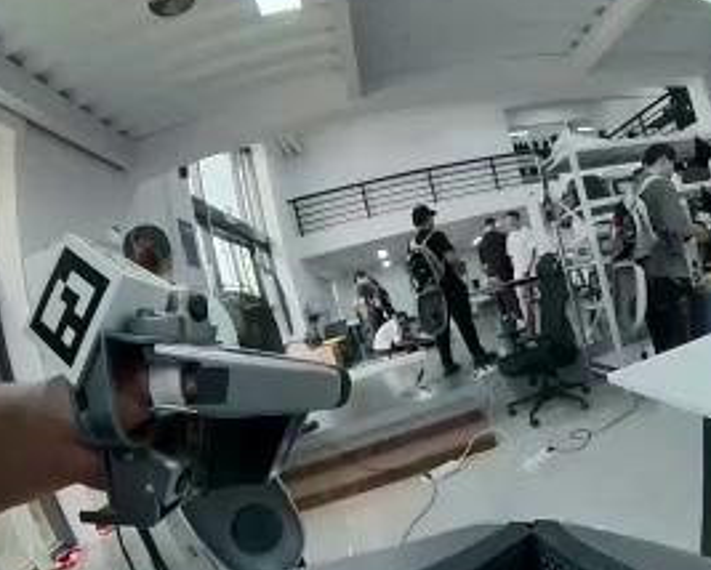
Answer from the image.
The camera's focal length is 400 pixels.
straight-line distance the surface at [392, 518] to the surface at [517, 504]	0.73 metres
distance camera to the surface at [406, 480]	2.45 metres
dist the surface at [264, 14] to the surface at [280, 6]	0.70 metres
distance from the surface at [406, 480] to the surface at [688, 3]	4.27 metres
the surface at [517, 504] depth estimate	1.66 metres
